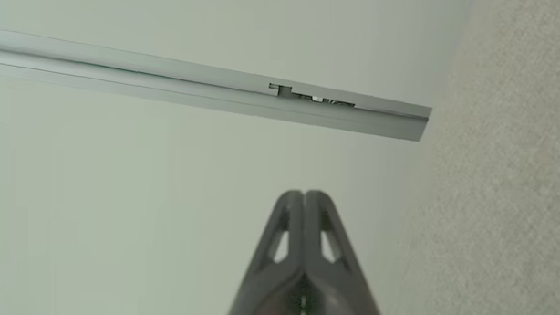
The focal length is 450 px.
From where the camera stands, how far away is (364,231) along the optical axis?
0.830 meters

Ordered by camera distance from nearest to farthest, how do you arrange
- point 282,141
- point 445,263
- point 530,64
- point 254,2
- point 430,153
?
point 530,64
point 445,263
point 430,153
point 254,2
point 282,141

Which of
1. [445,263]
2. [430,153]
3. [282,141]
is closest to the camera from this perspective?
[445,263]

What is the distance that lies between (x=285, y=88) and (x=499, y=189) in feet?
1.624

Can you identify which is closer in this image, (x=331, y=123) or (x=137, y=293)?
(x=331, y=123)

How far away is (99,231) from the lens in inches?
33.54

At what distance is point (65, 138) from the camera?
75.9 cm

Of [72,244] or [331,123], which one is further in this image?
[72,244]

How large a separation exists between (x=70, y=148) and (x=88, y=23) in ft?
0.715

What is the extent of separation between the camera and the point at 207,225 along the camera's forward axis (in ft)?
2.755

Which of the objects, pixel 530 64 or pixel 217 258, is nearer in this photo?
pixel 530 64

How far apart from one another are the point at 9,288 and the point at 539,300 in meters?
1.019

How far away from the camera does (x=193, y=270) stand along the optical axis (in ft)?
2.943

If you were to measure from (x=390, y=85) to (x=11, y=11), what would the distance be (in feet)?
1.847

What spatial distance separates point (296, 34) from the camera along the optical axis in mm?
662

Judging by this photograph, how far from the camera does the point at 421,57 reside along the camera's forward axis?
2.189 ft

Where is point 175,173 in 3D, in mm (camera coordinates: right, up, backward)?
(-182, -27, -788)

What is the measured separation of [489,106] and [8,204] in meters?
0.835

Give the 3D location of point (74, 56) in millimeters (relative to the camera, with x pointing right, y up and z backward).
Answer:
(-308, 151, -695)

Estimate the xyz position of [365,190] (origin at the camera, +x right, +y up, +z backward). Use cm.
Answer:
(15.0, -5.8, -78.8)

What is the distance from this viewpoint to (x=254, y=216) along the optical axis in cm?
82.6

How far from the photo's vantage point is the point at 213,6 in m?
0.649

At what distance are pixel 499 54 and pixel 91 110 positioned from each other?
0.629 m
